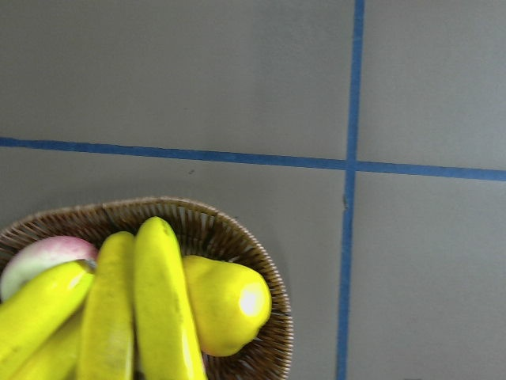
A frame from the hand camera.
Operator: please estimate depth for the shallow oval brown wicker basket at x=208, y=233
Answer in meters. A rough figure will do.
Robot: 0.35 m or so.
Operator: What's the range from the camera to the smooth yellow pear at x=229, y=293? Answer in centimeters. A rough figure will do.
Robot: Depth: 29 cm.
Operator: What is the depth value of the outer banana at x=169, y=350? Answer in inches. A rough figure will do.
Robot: That's 10 in.
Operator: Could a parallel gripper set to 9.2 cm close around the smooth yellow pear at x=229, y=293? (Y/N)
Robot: Y
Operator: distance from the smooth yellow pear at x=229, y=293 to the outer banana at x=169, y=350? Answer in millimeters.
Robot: About 59 mm.
